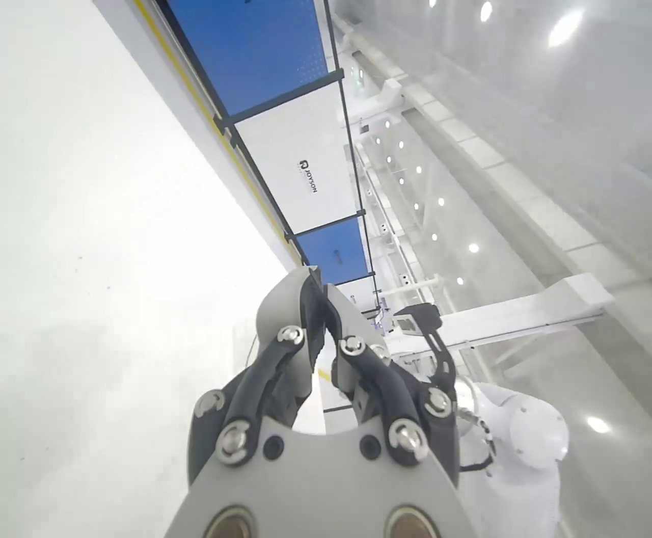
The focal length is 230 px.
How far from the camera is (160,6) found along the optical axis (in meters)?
1.01

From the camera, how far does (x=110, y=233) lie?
0.646 feet

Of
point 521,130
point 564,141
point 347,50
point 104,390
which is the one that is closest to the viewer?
point 104,390

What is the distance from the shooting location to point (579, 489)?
271.1cm

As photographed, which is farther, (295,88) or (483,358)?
(483,358)

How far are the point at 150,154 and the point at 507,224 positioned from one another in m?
3.85

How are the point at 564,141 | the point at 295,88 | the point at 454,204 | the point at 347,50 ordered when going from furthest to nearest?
the point at 347,50, the point at 454,204, the point at 564,141, the point at 295,88

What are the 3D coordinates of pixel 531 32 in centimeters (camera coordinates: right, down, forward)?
(216.4, -241.8, 228.7)

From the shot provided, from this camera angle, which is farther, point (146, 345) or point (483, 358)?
point (483, 358)

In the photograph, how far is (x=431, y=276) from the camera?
14.807ft

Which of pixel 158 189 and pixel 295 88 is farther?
pixel 295 88

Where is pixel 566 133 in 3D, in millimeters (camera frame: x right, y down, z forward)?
(2498, -1380, 2266)

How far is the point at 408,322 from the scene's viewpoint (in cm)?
29.4

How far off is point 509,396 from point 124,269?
45.3 cm

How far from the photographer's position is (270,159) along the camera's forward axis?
5.019 feet

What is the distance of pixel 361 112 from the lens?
4.17 m

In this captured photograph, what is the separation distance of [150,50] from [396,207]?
4.77m

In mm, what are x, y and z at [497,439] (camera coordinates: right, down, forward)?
(216, 202, 270)

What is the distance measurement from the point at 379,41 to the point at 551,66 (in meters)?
3.61

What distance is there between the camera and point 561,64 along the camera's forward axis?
2143mm

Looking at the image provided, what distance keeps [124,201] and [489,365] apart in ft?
16.09

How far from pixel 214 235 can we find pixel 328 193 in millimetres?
1529

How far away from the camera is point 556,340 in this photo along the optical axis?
8.685ft
